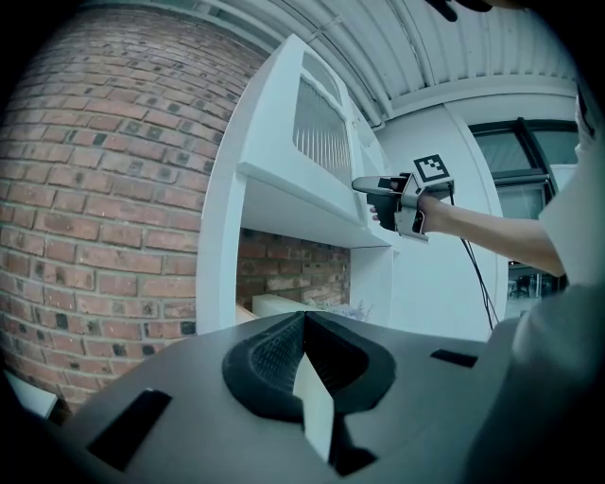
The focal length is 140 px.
Is it the case that the spot at (301, 270) lies farther from the camera than the spot at (284, 164)? Return a boolean.
true
Is it the case that the spot at (294, 219) lies farther from the camera than the spot at (246, 289)? Return a boolean.
false
Is it the case that the spot at (391, 152) lies farther from the camera than the spot at (392, 247)? Return a boolean.
true
Looking at this photo, what's the depth of the spot at (228, 342)? In cm, please. Number only.
6.0
